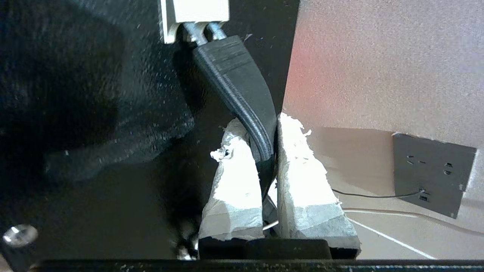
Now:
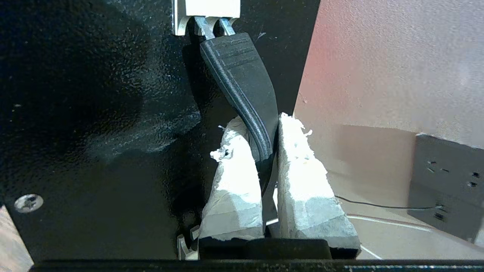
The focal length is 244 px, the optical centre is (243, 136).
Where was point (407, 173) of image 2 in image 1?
[390, 165]
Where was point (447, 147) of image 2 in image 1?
[421, 142]
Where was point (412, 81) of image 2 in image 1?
[381, 89]
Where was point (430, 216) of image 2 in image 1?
[416, 198]
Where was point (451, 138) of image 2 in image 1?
[424, 135]
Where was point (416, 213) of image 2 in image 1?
[403, 198]
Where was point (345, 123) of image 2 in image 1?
[326, 126]
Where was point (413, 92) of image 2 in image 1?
[383, 99]
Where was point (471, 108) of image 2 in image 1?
[437, 111]
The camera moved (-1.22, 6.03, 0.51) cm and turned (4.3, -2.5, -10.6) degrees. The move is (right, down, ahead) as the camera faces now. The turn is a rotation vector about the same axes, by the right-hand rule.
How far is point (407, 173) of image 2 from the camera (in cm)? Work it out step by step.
Same point in image 1: (390, 165)
Lens distortion: small
With the camera's turn undone = (390, 165) rotated by (-4.3, 2.5, 10.6) degrees = (397, 214)
Disparity in y = 214 - 173 = 41 px
Pixels from centre = 214 - 136 = 78 px
Depth = (focal length * move down - pixels from centre * move ahead) / disparity = (244 * 6.03 - 78 * 0.51) / 41 = (1471.32 - 39.78) / 41 = 1431.54 / 41 = 34.9 cm
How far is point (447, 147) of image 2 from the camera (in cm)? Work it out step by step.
Same point in image 1: (421, 142)
Lens distortion: small
With the camera's turn undone = (421, 142) rotated by (-4.3, 2.5, 10.6) degrees = (434, 196)
Disparity in y = 196 - 147 = 49 px
Pixels from centre = 196 - 136 = 60 px
Depth = (focal length * move down - pixels from centre * move ahead) / disparity = (244 * 6.03 - 60 * 0.51) / 49 = (1471.32 - 30.6) / 49 = 1440.72 / 49 = 29.4 cm
